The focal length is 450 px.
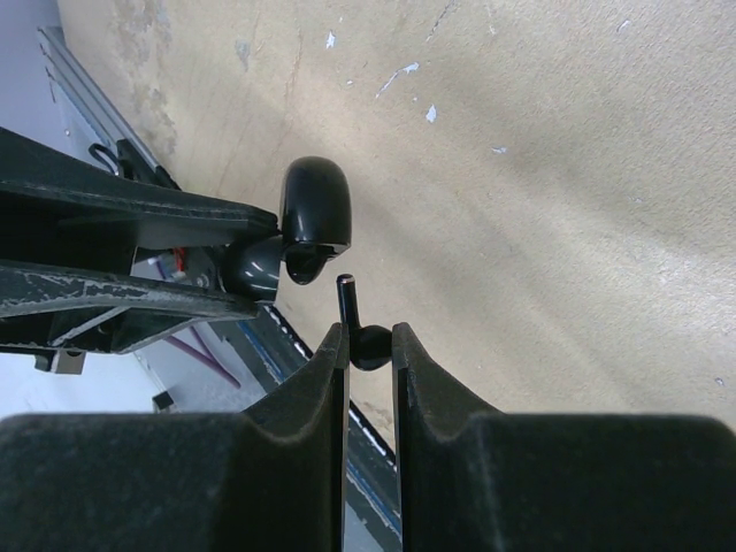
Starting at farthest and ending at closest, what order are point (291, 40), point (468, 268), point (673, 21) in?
point (291, 40) → point (468, 268) → point (673, 21)

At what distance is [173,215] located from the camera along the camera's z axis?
127 mm

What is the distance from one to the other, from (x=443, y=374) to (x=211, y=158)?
330 millimetres

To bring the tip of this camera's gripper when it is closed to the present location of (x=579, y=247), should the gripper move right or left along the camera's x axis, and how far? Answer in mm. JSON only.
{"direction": "right", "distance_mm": 81}

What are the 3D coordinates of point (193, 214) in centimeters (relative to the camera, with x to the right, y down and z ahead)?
(-5.2, -1.9, 12.8)

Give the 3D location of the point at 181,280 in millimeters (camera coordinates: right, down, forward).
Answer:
(-217, -2, 502)

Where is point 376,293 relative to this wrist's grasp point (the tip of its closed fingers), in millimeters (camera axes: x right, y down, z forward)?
(2, -9, 131)

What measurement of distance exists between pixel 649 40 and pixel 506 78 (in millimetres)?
49

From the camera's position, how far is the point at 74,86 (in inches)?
20.89

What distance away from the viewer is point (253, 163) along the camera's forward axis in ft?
1.06

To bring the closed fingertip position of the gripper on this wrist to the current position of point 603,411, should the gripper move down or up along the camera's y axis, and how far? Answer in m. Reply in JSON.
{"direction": "down", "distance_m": 0.041}

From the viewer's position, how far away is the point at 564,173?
0.17 meters

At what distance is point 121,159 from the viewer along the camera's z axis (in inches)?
18.75

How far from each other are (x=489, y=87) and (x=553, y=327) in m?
0.10

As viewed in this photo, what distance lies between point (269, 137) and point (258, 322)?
184 mm

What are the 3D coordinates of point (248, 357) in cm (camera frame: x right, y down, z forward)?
(-12.8, 7.6, 45.5)

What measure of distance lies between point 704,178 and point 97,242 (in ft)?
0.65

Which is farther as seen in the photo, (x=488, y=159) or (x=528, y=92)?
(x=488, y=159)

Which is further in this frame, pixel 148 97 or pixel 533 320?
pixel 148 97

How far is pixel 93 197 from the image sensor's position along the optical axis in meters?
0.12

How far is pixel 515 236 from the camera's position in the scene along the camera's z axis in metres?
0.19

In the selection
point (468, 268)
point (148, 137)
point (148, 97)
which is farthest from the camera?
point (148, 137)

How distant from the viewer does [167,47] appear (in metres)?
0.35

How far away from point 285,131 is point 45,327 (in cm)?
17.8

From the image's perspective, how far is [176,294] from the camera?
0.12 metres

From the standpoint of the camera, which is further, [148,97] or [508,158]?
[148,97]

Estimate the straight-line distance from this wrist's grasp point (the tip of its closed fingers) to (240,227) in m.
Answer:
0.05
